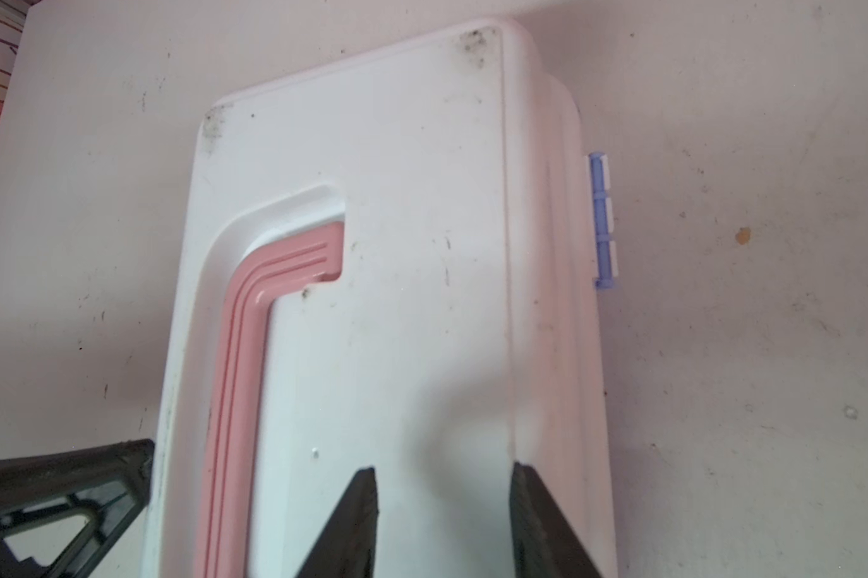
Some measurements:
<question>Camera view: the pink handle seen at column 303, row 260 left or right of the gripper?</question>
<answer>Should be left.</answer>
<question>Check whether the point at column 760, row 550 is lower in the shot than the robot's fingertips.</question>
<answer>Yes.</answer>
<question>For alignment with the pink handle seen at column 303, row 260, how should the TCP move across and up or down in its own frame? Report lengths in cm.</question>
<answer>Go 4.2 centimetres left and 2.2 centimetres up.</answer>
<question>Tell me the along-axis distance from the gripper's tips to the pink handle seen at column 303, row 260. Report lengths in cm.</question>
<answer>About 6.2 centimetres.</answer>
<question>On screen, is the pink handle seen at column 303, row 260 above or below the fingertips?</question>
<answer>In the photo, the pink handle seen at column 303, row 260 is above the fingertips.</answer>
